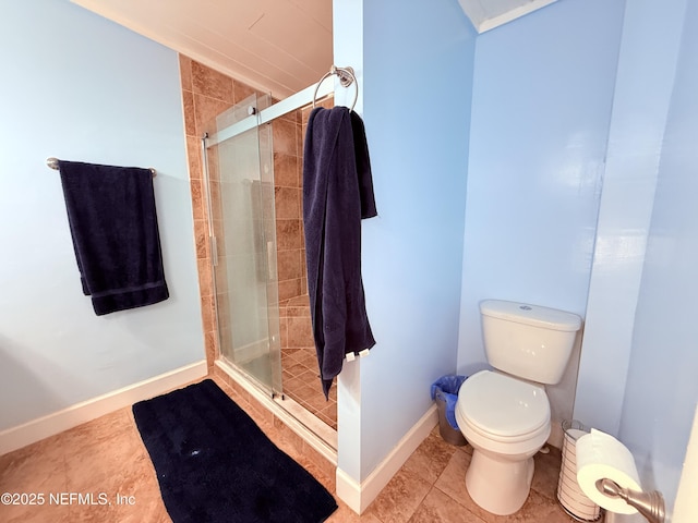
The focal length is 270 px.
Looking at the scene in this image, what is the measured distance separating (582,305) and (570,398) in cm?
50

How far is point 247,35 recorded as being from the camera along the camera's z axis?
1562 millimetres

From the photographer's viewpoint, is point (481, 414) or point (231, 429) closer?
point (481, 414)

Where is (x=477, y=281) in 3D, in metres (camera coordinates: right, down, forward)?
(0.76, 0.12, 1.62)

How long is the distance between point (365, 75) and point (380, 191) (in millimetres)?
382

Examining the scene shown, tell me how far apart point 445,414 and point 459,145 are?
4.75 feet

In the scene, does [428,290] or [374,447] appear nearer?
[374,447]

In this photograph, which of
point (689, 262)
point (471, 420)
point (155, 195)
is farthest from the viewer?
point (155, 195)

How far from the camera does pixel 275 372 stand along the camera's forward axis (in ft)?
5.43

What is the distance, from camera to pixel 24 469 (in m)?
1.33

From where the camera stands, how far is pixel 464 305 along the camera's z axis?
1.69m

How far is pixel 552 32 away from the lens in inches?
50.4

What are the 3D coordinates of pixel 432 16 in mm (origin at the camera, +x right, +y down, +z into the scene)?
(352, -1034, 1153)

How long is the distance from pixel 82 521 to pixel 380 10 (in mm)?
2267

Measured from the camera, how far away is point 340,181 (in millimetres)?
892

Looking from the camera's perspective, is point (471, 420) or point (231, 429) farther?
point (231, 429)

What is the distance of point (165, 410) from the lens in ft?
5.65

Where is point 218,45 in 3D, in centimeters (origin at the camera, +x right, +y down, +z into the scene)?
(-79, -132, 166)

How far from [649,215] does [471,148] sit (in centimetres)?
82

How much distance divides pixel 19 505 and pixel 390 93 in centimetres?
230

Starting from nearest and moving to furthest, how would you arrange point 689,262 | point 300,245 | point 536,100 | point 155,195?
point 689,262
point 536,100
point 155,195
point 300,245

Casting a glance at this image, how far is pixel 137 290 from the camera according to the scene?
5.56ft

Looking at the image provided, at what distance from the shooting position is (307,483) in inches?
49.5
